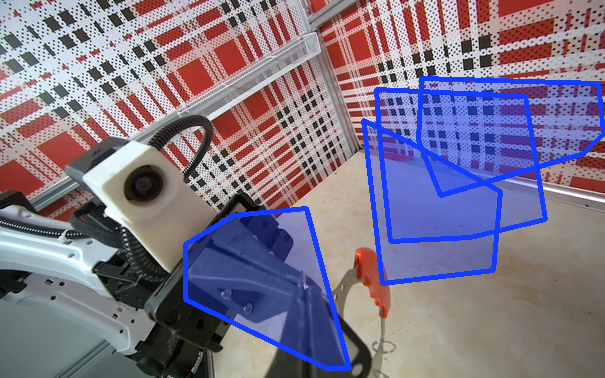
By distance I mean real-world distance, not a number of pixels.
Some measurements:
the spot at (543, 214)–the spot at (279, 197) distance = 70.1 centimetres.
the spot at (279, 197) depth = 83.8 centimetres.
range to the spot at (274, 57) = 66.7 centimetres.
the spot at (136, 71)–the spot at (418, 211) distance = 78.9 centimetres.
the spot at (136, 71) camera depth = 54.9 centimetres.
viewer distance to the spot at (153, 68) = 56.3 centimetres.
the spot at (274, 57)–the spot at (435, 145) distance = 55.4 centimetres.
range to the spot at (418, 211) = 51.6 centimetres.
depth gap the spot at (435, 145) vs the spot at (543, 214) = 24.2 centimetres.
